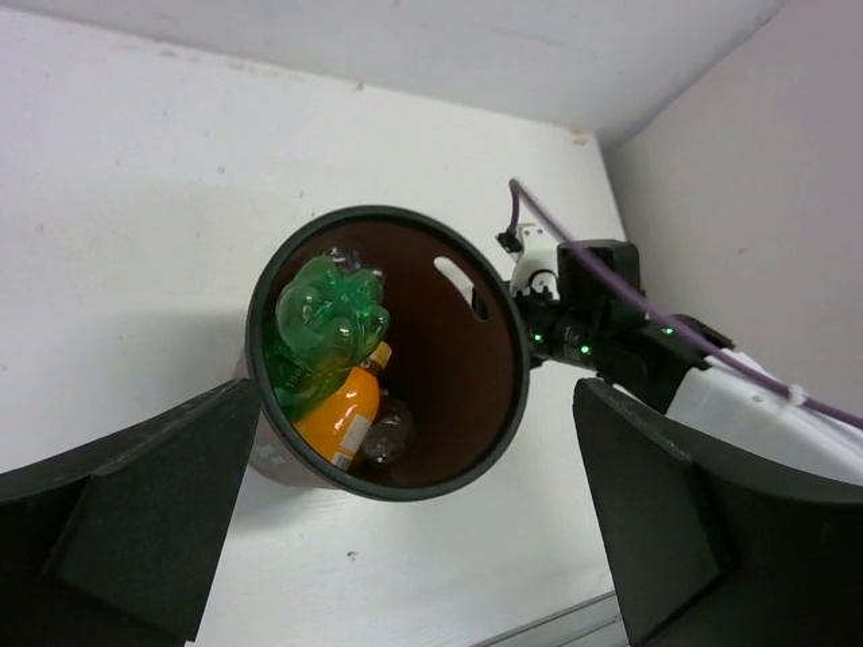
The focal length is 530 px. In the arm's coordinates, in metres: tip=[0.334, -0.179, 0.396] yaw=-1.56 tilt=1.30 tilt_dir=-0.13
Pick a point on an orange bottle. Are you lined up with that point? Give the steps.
Orange bottle: at (340, 421)
Going straight down, the gripper lands at: (224, 494)
Gap right in the image ≈ 0.056 m
Gap up in the image ≈ 0.043 m
Image right, in the arm's axes = (cos(yaw), sin(yaw)) = (cos(-1.56), sin(-1.56)) = (0.011, -1.000)
Image up, in the arm's axes = (-sin(yaw), cos(yaw)) = (1.000, 0.011)
Move = gap right × image right + gap up × image up = 0.056 × (0.011, -1.000) + 0.043 × (1.000, 0.011) = (0.044, -0.056) m
Goal = tip + move = (0.334, -0.179) + (0.044, -0.056) = (0.378, -0.235) m
Length of the move = √(0.044² + (-0.056)²) = 0.071 m
Lined up (within 0.02 m)? 0.071 ≥ 0.02, so no
